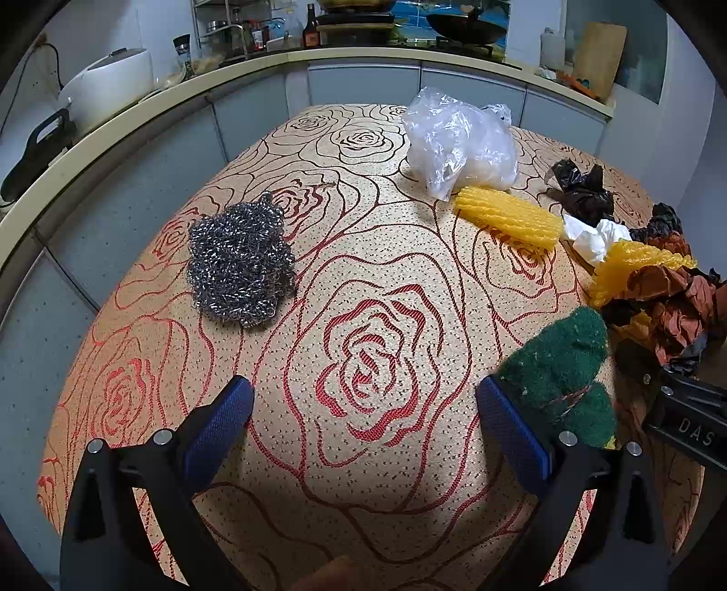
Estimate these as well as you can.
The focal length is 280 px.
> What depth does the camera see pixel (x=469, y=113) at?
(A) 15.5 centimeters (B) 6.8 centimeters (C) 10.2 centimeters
(A)
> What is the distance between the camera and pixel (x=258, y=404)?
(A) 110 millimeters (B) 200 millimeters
(A)
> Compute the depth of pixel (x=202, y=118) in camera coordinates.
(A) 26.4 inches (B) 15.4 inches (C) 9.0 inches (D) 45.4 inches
(B)
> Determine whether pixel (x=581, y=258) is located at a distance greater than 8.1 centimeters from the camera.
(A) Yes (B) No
(A)
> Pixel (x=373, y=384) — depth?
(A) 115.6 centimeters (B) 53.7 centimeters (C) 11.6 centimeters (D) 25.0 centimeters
(C)
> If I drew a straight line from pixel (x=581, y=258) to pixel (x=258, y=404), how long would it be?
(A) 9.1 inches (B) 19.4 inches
(A)
